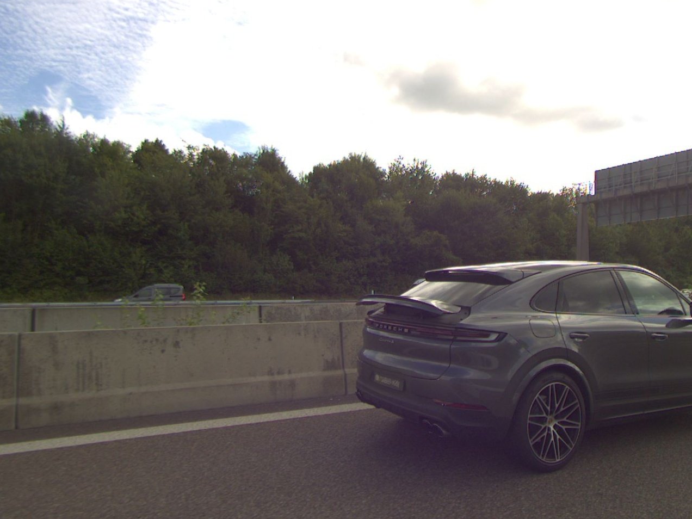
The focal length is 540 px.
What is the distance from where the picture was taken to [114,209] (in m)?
46.6

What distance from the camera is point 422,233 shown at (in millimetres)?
59888

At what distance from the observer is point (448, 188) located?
2565 inches

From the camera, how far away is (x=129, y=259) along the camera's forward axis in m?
46.7

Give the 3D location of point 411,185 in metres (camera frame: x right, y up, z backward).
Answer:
(8.34, 8.89, -67.40)

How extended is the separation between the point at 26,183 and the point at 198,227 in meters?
13.8

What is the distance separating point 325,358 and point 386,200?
59.5 m

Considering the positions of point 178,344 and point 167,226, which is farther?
point 167,226

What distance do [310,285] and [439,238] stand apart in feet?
53.2

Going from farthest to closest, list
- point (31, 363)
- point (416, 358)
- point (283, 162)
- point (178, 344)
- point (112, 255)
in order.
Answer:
point (283, 162) > point (112, 255) > point (31, 363) > point (416, 358) > point (178, 344)

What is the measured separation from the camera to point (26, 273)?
43.3 meters

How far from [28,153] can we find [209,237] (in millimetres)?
15749

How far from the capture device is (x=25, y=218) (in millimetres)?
46359

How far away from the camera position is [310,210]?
185 feet

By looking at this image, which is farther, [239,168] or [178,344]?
[239,168]

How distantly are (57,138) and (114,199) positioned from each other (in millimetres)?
10331

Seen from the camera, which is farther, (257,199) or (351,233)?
(351,233)

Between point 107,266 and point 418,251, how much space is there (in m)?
30.9

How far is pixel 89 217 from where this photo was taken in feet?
161

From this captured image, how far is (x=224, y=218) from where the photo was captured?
52177 millimetres

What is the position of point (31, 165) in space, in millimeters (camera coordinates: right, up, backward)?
(-26037, 7444, -46991)

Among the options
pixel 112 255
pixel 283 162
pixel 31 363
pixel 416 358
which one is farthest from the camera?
pixel 283 162

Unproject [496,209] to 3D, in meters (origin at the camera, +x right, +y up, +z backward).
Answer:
(18.44, 5.84, -64.57)
